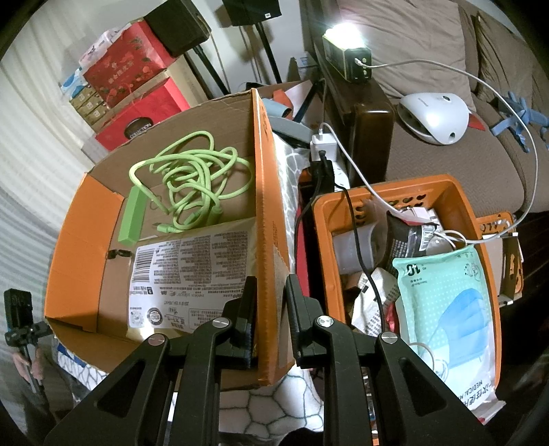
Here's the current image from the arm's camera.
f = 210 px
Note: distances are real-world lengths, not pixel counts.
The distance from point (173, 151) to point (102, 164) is 13.6 cm.
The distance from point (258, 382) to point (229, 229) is 11.0 cm.
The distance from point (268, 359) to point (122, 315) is 24.2 cm.
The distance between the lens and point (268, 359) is 7.6 cm.
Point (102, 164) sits 24.1 cm from the camera.
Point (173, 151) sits 24.1 cm from the camera.
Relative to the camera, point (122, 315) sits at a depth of 21.0 cm.
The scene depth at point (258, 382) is 7.2 cm.
